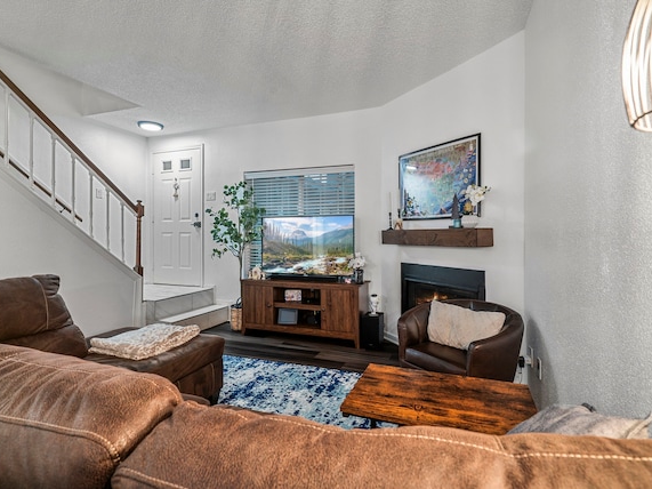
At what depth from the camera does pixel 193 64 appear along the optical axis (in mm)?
3165

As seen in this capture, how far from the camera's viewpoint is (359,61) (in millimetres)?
3022

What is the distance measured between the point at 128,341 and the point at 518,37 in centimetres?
364

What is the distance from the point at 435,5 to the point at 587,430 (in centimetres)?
259

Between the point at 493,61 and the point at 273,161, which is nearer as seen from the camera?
the point at 493,61

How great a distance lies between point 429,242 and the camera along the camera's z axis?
3.16 meters

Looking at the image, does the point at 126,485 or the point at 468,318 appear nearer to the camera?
the point at 126,485

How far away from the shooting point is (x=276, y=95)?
12.5 feet

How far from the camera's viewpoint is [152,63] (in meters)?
3.17

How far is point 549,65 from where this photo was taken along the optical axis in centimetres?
196

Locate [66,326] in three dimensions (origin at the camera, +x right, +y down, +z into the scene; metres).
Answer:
(-1.65, 0.52, 2.13)

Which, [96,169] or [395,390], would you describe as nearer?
[395,390]

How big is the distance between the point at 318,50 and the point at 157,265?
4252 mm

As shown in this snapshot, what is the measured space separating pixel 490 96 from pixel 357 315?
2.48 metres

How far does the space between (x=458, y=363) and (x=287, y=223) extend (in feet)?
8.76

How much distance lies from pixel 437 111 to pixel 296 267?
2.38 meters

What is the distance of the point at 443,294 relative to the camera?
329 centimetres

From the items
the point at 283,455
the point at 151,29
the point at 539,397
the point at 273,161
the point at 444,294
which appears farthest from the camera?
the point at 273,161

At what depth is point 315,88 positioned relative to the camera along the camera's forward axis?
3625mm

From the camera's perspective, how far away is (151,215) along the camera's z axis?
18.0 ft

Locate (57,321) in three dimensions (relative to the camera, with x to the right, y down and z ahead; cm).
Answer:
(-166, 48, 207)

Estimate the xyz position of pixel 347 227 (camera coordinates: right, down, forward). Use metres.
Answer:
(0.26, -0.20, 3.95)

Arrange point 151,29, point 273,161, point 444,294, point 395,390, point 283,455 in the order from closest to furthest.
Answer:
1. point 283,455
2. point 395,390
3. point 151,29
4. point 444,294
5. point 273,161
